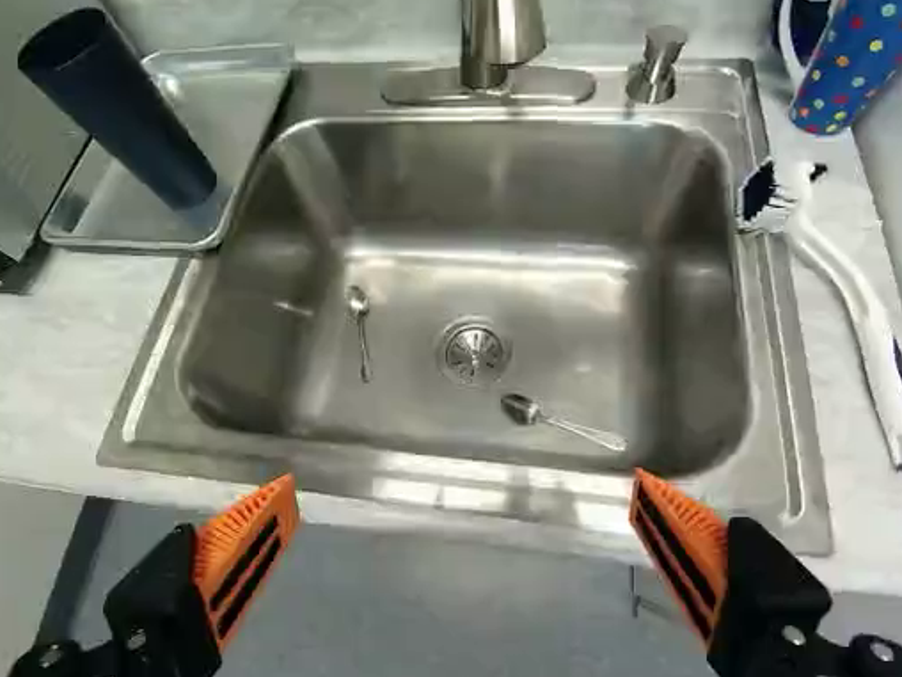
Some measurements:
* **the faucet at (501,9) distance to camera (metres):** 0.277
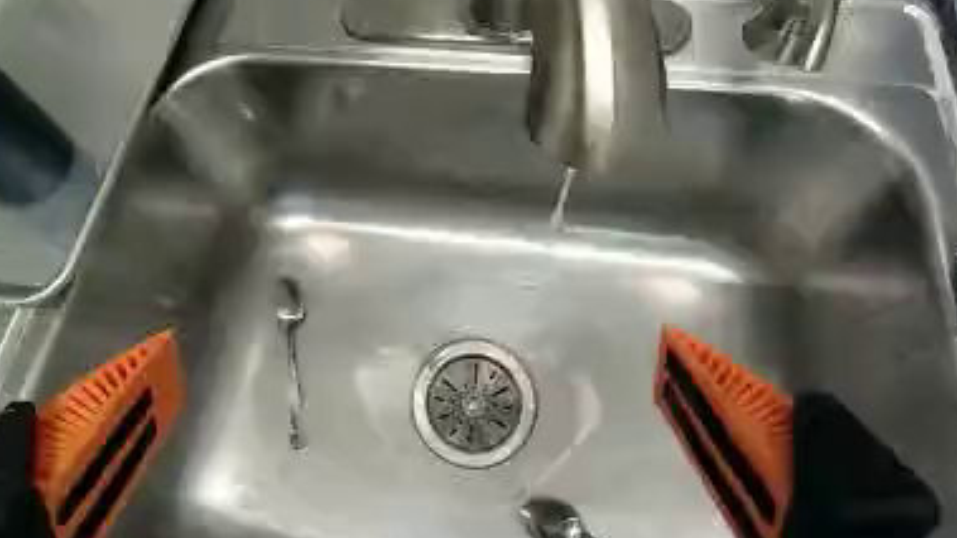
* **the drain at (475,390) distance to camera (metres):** 0.557
